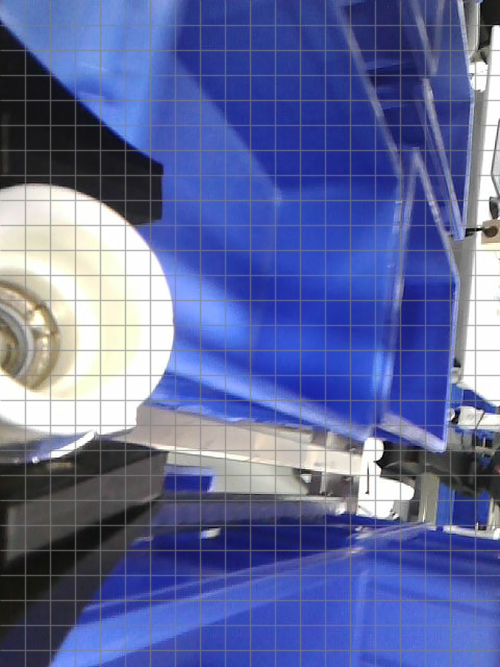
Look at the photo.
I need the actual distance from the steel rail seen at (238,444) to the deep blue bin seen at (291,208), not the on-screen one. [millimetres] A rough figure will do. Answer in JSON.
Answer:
{"result_mm": 298}
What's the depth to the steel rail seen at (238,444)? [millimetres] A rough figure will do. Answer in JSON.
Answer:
{"result_mm": 589}
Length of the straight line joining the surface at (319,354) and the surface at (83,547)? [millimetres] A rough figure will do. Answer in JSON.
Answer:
{"result_mm": 514}
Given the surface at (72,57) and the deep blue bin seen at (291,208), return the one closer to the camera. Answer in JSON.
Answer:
{"result": "surface at (72,57)"}
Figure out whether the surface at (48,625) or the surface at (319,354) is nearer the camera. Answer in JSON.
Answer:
{"result": "surface at (48,625)"}
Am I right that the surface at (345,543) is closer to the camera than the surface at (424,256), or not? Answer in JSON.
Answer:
{"result": true}
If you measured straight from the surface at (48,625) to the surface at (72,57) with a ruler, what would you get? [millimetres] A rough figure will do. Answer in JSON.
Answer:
{"result_mm": 222}
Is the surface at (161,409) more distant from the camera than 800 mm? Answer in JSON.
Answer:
{"result": false}
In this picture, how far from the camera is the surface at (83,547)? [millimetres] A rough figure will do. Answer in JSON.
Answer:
{"result_mm": 80}
